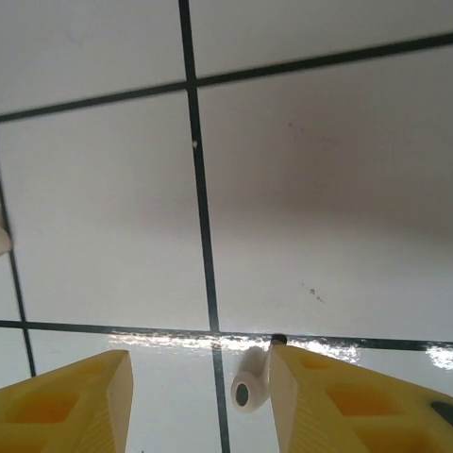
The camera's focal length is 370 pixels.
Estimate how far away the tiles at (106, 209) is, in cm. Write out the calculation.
Real size ~ 9.5 cm
Edges: (89, 109), (126, 325)
Size in the image = sqrt((126 - 89)**2 + (325 - 109)**2) = 219 px
Depth = focal length * real size / size in the image = 370 * 9.5 / 219 = 16.1 cm
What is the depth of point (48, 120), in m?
0.16
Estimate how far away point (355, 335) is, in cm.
13.7
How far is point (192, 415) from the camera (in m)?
0.17
